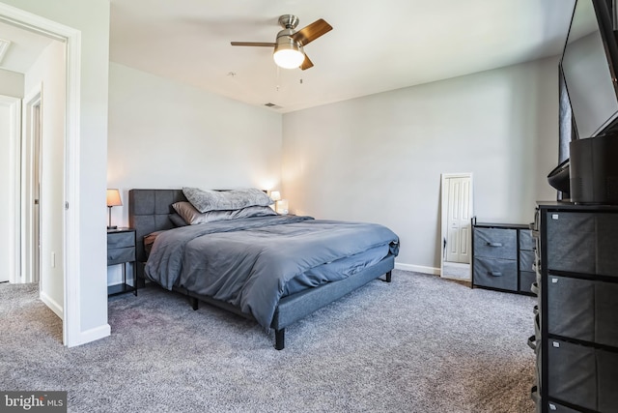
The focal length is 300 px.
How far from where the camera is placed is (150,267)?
3.03 metres

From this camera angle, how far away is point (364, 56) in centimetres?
331

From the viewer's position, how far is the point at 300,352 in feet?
6.81

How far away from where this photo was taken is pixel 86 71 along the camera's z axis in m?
2.19

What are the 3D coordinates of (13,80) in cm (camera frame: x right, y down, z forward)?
(-339, -144, 342)

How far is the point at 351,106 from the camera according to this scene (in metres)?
4.84

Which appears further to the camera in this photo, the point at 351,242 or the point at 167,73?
the point at 167,73

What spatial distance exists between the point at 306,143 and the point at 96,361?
4.29 metres

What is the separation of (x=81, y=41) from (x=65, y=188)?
1.07m

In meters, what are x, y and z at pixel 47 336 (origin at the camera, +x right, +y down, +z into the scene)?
(-1.98, 0.98, 2.27)

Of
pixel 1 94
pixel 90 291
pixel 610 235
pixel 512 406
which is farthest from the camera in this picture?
pixel 1 94

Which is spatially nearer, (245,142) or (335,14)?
(335,14)

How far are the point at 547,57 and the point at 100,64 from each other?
4452 millimetres

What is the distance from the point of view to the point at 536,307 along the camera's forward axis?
143 cm

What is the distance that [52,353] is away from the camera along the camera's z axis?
6.65 ft

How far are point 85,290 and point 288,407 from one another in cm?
173

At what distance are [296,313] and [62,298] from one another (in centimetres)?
199

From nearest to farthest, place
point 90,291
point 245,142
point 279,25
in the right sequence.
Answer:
point 90,291 → point 279,25 → point 245,142

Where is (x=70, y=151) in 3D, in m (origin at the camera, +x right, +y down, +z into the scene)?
(-1.70, -0.39, 2.13)

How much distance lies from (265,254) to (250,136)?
11.1 ft

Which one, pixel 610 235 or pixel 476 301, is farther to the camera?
pixel 476 301

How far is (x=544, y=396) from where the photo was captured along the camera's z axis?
1167 mm

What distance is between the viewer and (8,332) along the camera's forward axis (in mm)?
2312
